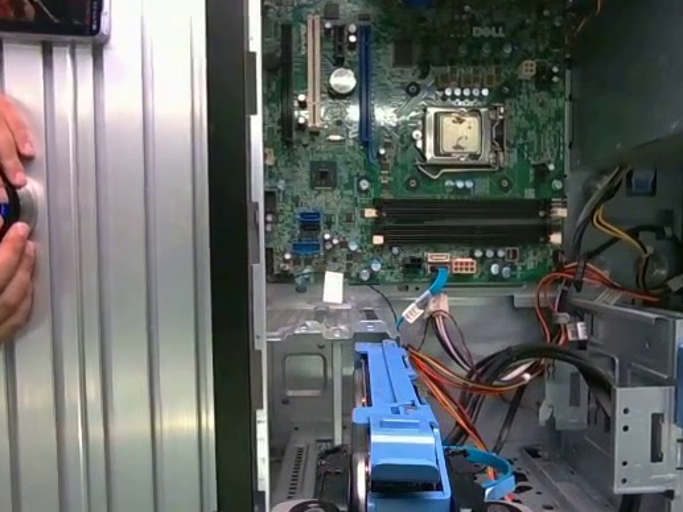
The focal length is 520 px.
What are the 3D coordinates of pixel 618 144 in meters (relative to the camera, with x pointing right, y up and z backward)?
(0.191, 0.077, -0.354)

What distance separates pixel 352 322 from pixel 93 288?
24.2 cm

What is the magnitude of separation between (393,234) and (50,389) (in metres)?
0.313

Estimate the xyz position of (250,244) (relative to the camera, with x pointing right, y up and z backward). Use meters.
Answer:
(-0.046, 0.006, -0.269)

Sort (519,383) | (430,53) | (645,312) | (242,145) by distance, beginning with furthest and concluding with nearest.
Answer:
(430,53)
(519,383)
(645,312)
(242,145)

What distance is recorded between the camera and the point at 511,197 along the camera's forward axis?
1.377 feet

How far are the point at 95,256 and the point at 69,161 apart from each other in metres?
0.080

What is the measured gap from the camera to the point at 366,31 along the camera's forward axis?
0.411m

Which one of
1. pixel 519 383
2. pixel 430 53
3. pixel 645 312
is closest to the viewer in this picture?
pixel 645 312

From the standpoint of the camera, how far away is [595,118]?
1.280ft

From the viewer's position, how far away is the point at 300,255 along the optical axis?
16.45 inches

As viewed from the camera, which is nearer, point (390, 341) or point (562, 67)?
point (390, 341)

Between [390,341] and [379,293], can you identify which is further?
[379,293]

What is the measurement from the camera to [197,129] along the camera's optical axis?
436 mm

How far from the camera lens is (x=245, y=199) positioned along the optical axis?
26.5 centimetres

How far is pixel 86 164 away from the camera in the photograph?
436 mm

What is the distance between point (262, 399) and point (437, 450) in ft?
0.515

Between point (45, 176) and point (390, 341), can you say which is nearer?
point (390, 341)

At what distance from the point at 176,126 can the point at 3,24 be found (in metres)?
0.151

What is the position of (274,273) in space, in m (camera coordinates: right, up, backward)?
(-0.053, -0.014, -0.418)

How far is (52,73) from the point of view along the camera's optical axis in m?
0.434

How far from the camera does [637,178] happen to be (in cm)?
42.9

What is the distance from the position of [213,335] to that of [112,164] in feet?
0.791
